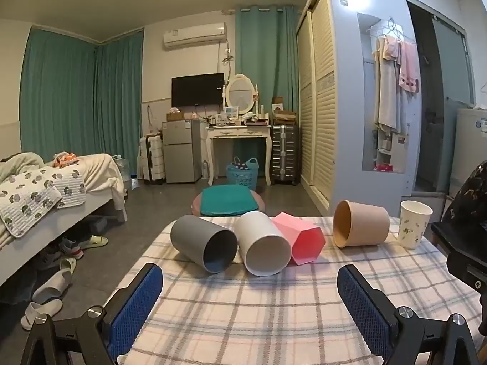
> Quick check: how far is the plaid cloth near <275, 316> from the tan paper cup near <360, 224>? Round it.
The distance from the plaid cloth to the tan paper cup near <360, 224> is 21 cm.
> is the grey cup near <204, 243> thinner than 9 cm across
yes
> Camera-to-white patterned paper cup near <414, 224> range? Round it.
As far as I can tell, the white patterned paper cup near <414, 224> is 33 cm from the camera.
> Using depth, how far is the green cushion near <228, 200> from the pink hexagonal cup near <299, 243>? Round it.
The distance separating the green cushion and the pink hexagonal cup near <299, 243> is roughly 46 cm.
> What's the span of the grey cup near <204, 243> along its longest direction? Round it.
Physically, the grey cup near <204, 243> is about 11 cm in length.
